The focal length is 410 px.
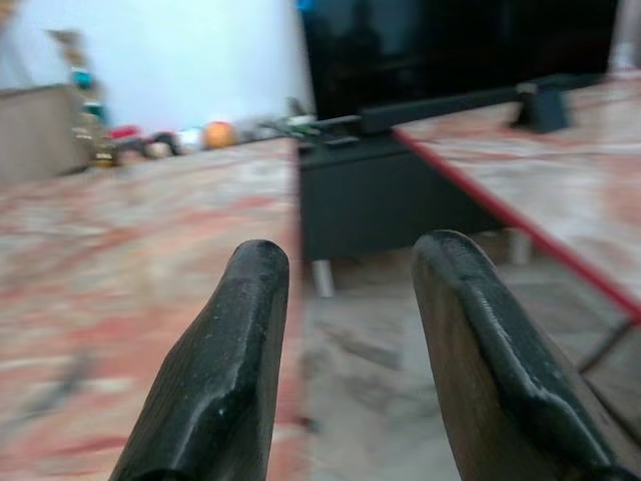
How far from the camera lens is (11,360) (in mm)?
305

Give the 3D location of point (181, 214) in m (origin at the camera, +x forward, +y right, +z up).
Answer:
(0.532, -0.186, 0.032)

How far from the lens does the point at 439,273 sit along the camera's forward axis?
0.282 ft

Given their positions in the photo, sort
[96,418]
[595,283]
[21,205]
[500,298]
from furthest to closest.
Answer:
[21,205] → [595,283] → [96,418] → [500,298]

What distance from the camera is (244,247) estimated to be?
10.1 cm

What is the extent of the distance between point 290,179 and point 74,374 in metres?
0.387

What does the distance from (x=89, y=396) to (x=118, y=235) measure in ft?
0.917

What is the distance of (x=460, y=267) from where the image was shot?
0.083 meters

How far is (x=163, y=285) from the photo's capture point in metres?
0.372

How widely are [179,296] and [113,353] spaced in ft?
0.235

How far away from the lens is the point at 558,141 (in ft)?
1.853

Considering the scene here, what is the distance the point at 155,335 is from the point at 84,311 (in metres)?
0.094

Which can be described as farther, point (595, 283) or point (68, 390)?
point (595, 283)

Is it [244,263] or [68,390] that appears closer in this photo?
[244,263]

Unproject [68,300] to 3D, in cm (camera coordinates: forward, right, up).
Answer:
(37.5, -23.6, -5.6)

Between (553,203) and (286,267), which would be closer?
(286,267)

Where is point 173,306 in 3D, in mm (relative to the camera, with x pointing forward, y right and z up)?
(338, -125, -56)

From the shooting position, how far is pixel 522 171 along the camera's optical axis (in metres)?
0.483

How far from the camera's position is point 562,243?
1.127 feet

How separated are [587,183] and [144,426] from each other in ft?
1.583

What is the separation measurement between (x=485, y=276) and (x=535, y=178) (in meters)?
0.441

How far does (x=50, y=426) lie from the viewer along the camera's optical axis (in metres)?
0.240

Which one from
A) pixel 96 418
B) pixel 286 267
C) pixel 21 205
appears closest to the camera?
pixel 286 267
